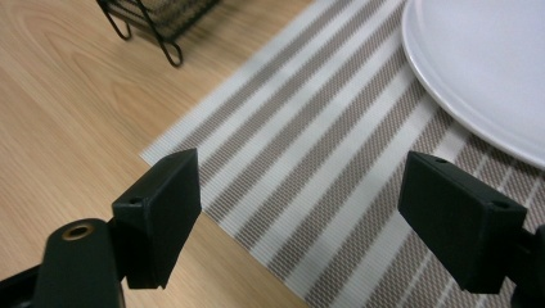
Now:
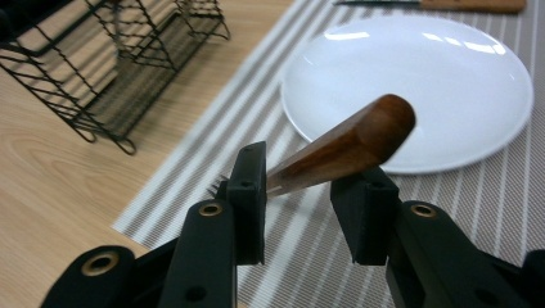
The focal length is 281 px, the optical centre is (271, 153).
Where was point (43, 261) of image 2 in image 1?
[47, 177]
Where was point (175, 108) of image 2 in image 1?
[240, 19]
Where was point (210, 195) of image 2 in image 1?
[279, 146]
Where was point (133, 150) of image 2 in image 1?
[178, 62]
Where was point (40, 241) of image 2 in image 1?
[47, 152]
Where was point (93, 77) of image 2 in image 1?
out of view
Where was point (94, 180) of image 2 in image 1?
[123, 88]
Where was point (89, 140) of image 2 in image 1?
[122, 35]
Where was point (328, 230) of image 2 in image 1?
hidden
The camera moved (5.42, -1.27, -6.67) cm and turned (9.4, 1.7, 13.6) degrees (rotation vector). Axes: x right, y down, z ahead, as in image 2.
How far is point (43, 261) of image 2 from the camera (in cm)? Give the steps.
Match in image 1: (47, 177)
Lens distortion: small
Without the rotation = (47, 177) rotated by (-9.4, -1.7, -13.6) degrees = (41, 283)
Shift in y = 283 - 261 = 22 px
Pixels from centre = 283 - 153 = 130 px
Depth = (focal length × move down - pixels from centre × move ahead) / shift = (281 × (-1.27) - 130 × (-6.67)) / 22 = (-356.87 - (-867.1)) / 22 = 510.23 / 22 = 23.2 cm
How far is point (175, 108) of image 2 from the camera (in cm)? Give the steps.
Match in image 1: (240, 19)
Lens distortion: small
Without the rotation = (240, 19) rotated by (-9.4, -1.7, -13.6) degrees = (210, 82)
Shift in x = 210 - 175 = 35 px
Pixels from centre = 210 - 271 = -61 px
Depth = (focal length × move right - pixels from centre × move ahead) / shift = (281 × 5.42 - (-61) × (-6.67)) / 35 = (1523.02 - 406.87) / 35 = 1116.15 / 35 = 31.9 cm
